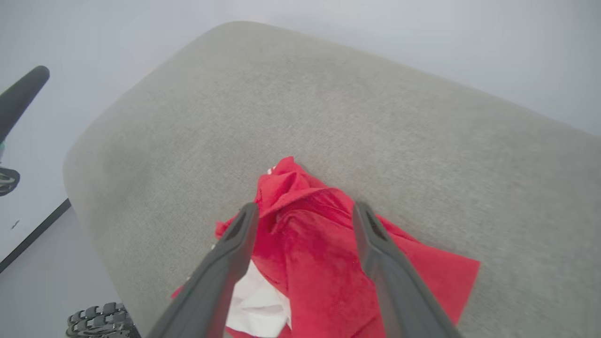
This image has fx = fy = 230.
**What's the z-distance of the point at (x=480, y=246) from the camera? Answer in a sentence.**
I'd say 19.5 cm.

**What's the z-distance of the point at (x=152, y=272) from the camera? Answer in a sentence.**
I'd say 26.6 cm.

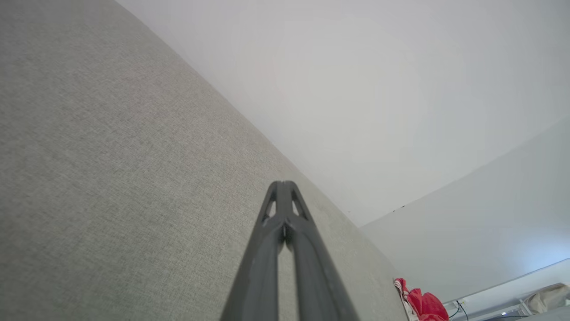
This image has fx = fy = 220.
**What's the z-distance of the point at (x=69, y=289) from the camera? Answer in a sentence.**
I'd say 12.9 cm.

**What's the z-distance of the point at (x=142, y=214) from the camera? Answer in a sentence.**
I'd say 18.7 cm.

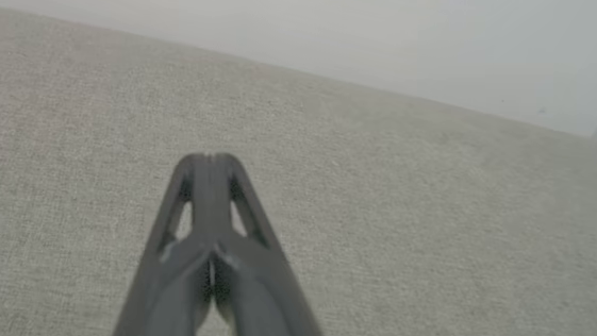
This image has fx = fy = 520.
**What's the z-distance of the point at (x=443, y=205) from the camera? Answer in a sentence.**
I'd say 36.9 cm.

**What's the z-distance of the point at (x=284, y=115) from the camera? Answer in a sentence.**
I'd say 40.5 cm.

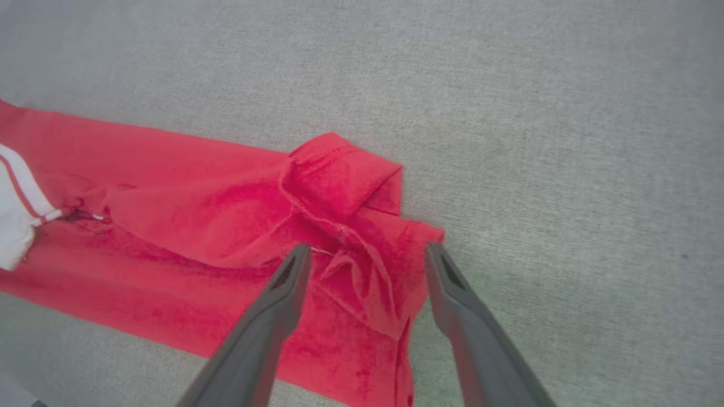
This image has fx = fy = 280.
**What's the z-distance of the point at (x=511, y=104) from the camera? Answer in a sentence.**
I'd say 17.5 cm.

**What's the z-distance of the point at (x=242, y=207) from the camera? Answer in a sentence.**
I'd say 17.3 cm.

